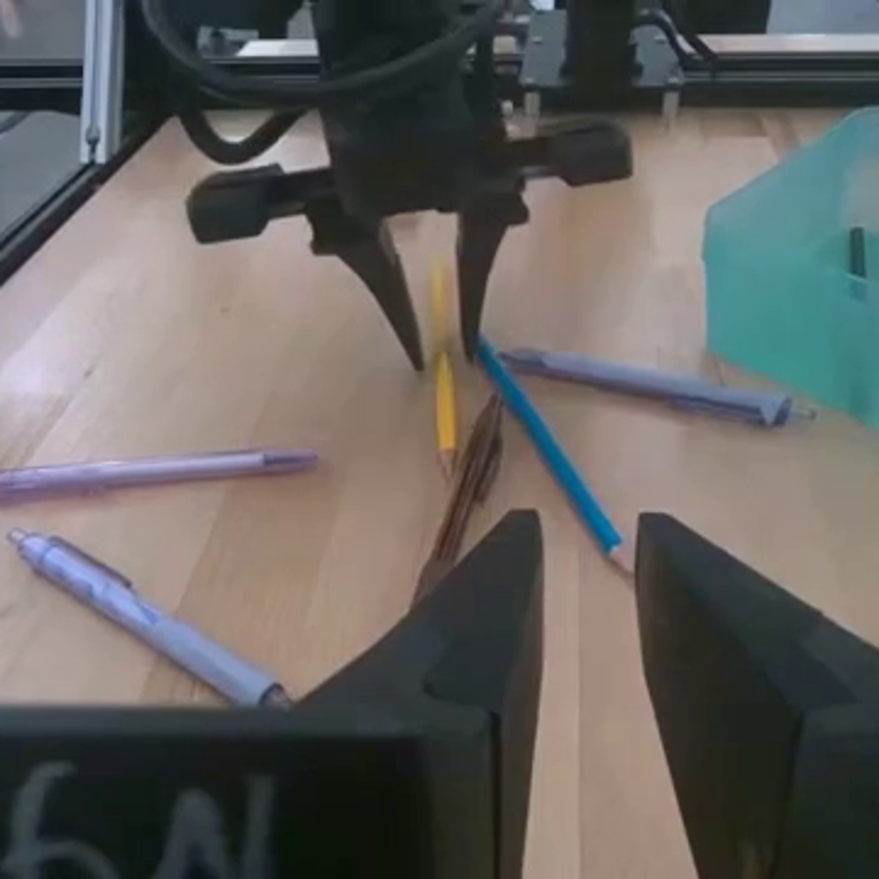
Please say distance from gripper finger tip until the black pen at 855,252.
40.8 cm

